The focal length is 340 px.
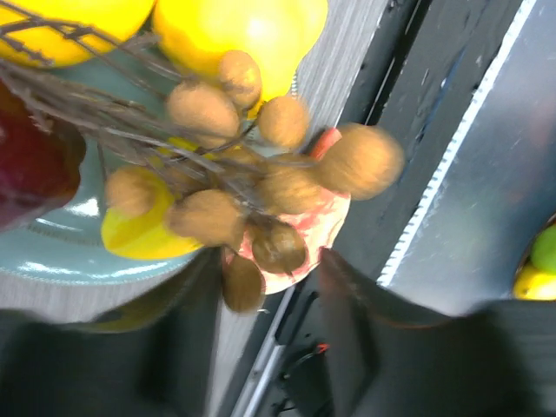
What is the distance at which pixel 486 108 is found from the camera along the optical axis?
358 mm

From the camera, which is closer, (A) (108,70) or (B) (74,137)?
(B) (74,137)

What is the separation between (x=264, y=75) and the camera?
0.155 metres

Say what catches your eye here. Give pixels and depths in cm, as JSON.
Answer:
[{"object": "plate", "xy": [61, 252], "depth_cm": 20.2}]

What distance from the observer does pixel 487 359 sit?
0.120 feet

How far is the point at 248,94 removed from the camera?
5.49 inches

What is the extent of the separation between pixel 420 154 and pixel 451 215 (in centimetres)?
11.7

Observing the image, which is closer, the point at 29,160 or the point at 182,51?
the point at 29,160

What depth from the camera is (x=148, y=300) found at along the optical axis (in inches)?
3.44

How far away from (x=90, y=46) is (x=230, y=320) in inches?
9.74

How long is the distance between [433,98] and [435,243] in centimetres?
18.6

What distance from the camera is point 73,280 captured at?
0.210 metres

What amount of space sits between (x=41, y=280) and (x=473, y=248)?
1.614 ft

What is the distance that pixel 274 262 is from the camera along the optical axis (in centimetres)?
13.5

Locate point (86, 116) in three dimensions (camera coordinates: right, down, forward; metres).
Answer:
(-0.074, -0.036, 0.129)

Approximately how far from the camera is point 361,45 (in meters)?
0.257

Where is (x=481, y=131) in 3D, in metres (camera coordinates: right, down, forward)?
(0.222, -0.086, 0.370)

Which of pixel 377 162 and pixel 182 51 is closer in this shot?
pixel 377 162
